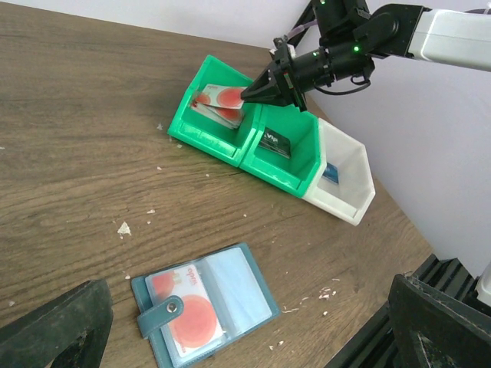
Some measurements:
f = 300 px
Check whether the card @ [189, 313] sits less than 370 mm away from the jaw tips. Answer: Yes.
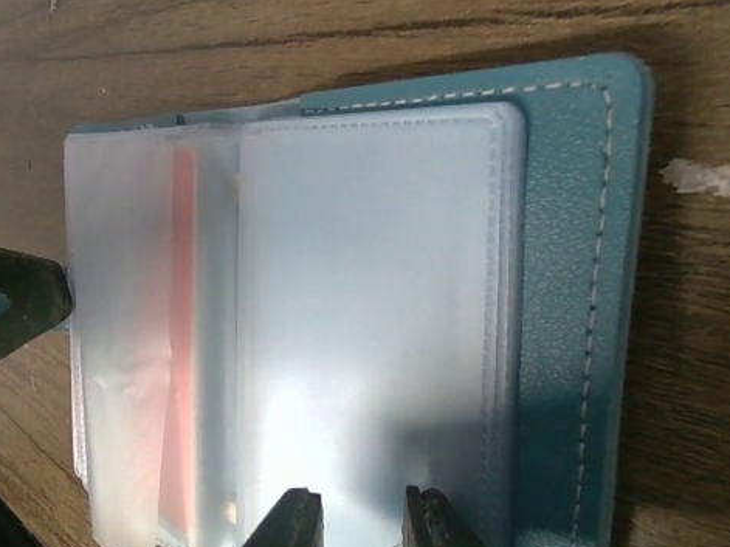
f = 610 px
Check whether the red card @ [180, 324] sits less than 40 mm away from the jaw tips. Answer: No.
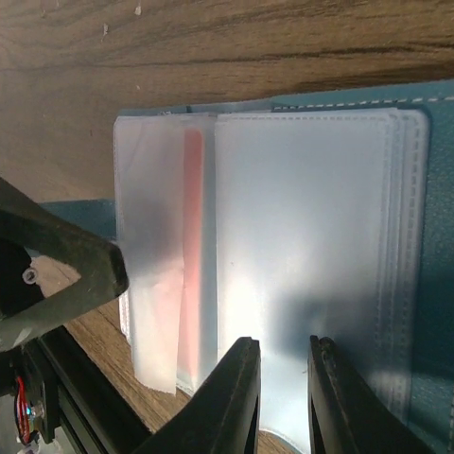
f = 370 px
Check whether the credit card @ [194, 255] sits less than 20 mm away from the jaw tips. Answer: No.
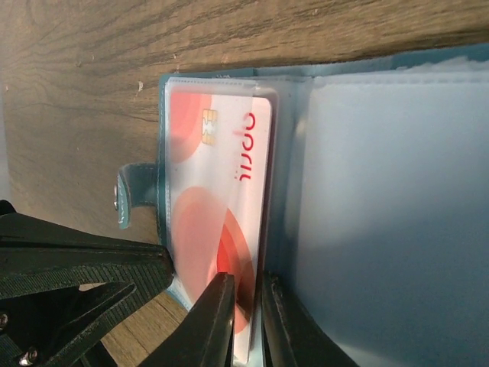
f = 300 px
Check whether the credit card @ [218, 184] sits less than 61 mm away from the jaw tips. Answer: Yes.
